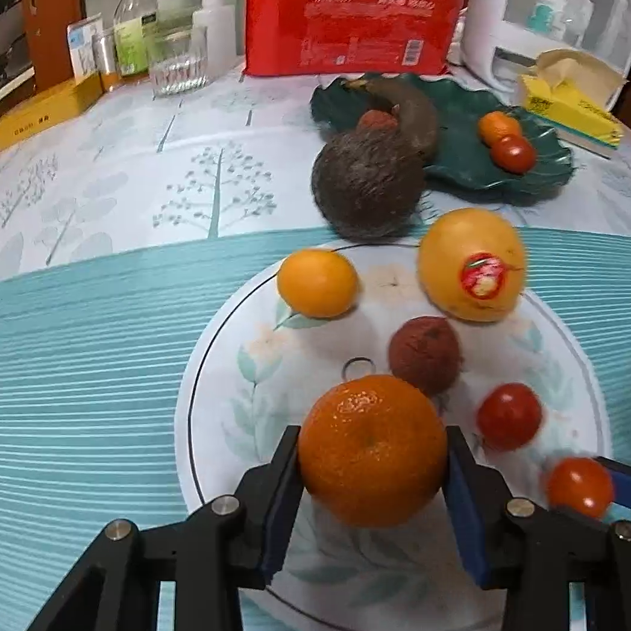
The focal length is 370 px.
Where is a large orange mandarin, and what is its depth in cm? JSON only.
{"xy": [373, 451], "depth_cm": 9.4}
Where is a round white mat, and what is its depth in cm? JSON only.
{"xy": [225, 393], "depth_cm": 14.9}
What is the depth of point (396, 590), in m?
0.113
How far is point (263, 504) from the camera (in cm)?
7.9
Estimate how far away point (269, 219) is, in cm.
21.1
